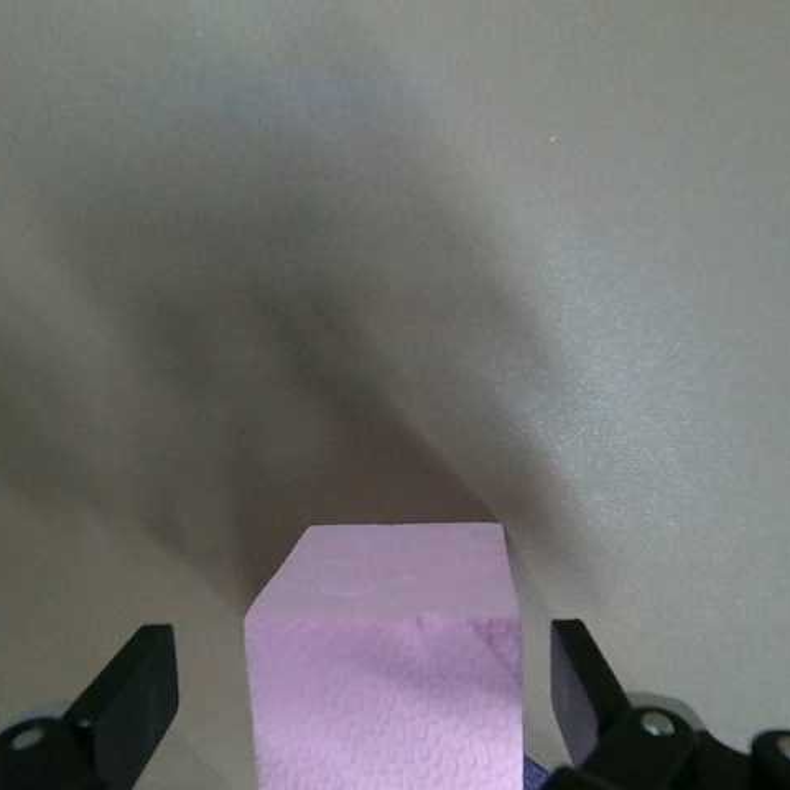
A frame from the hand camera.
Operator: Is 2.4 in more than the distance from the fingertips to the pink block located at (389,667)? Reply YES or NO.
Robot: YES
